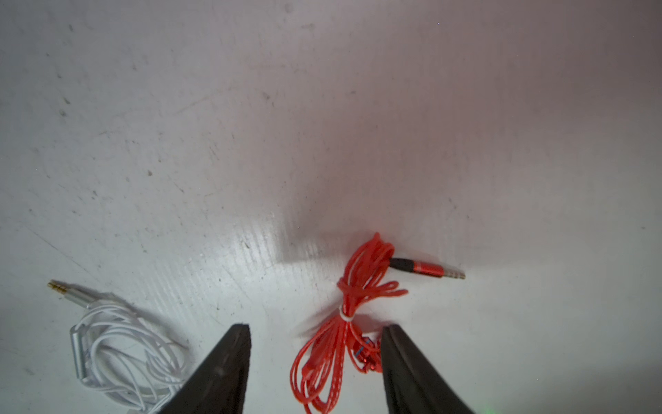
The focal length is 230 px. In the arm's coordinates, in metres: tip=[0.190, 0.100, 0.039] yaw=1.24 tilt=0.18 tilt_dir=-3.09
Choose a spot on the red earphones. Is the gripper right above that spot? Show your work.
Red earphones: at (343, 322)
Spot straight below the gripper: (325, 283)
Offset right in the image ≈ 0.010 m
Offset up in the image ≈ -0.016 m
Image right, in the arm's axes = (cos(yaw), sin(yaw)) = (cos(1.24), sin(1.24)) = (0.325, 0.946)
Image up, in the arm's axes = (-sin(yaw), cos(yaw)) = (-0.946, 0.325)
Move = offset right × image right + offset up × image up = 0.010 × (0.325, 0.946) + (-0.016) × (-0.946, 0.325) = (0.018, 0.004) m
New position = tip + move = (0.190, 0.100) + (0.018, 0.004) = (0.208, 0.104) m
Distance to move = √(0.018² + 0.004²) = 0.018 m
Lined up (within 0.02 m)? 0.018 < 0.02, so yes
